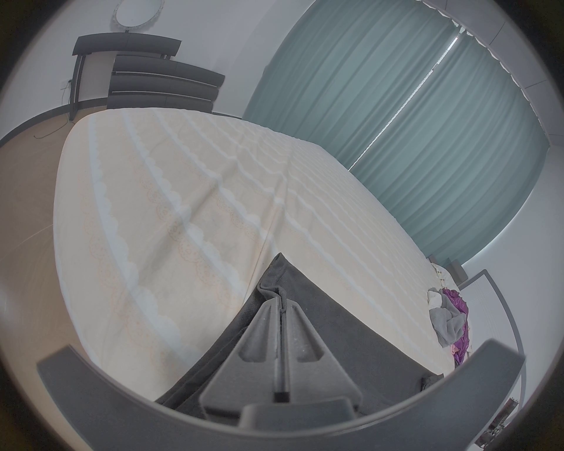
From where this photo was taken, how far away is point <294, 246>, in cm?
That's 22.2cm.
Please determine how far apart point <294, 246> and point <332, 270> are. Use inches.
That's roughly 3.0in.
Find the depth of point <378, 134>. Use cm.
Depth: 114.0cm.
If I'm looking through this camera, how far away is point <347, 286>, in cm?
Roughly 22.8cm.
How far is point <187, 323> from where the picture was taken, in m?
Somewhere near 0.097m.
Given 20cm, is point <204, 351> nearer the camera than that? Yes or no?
yes
